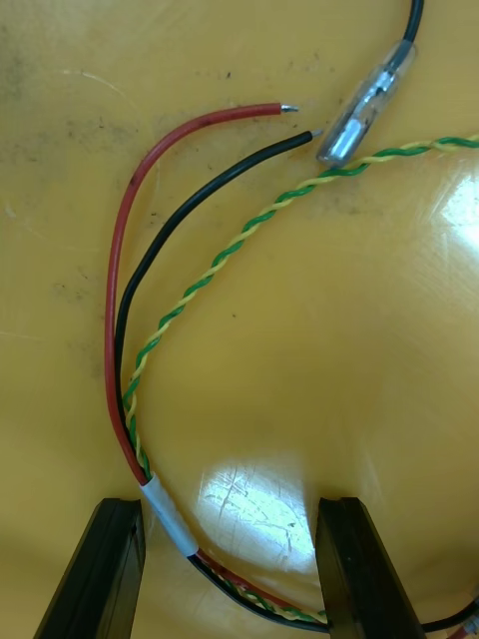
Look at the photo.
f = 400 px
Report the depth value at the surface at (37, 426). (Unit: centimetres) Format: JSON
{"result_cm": 9.3}
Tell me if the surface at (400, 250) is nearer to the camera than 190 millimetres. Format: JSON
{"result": true}
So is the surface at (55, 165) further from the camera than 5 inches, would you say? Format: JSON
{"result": false}
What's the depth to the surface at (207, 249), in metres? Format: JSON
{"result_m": 0.079}
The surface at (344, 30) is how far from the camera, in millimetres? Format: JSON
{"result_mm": 67}
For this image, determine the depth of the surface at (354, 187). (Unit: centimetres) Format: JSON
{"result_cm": 7.5}
